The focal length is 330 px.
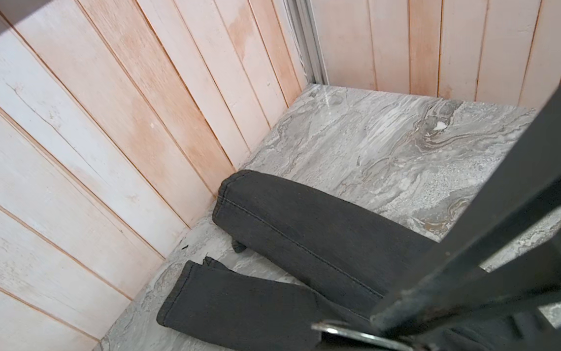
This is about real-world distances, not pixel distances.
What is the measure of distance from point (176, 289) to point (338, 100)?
0.446 metres

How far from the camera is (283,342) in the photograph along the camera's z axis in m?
0.377

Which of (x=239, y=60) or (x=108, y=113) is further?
(x=239, y=60)

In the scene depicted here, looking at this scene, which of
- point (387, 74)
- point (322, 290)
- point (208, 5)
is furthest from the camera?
point (387, 74)

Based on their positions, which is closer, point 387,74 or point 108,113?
point 108,113

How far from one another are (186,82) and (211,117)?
0.211ft

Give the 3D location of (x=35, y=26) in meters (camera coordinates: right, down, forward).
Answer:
(-0.255, -0.142, 0.395)

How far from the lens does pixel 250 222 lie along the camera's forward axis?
49.3cm

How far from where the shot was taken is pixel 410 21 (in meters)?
0.582

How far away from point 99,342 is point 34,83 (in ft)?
1.089

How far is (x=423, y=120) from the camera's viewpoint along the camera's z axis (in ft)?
1.868

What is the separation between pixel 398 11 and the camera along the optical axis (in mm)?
584

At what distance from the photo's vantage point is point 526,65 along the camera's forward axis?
1.676ft

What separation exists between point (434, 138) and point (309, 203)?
0.762ft

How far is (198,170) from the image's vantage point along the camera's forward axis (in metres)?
0.575

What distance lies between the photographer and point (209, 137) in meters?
0.581

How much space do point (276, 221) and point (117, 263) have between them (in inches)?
9.31

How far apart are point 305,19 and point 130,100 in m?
0.364

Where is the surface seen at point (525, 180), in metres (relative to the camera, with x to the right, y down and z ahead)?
(0.053, 0.001, 0.068)

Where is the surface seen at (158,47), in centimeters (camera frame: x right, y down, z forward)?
(-16.4, -15.8, 49.7)

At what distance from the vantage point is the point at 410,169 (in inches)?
19.85

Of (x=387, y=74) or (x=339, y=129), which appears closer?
(x=339, y=129)

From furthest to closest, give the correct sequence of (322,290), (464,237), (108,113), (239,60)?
(239,60), (108,113), (322,290), (464,237)
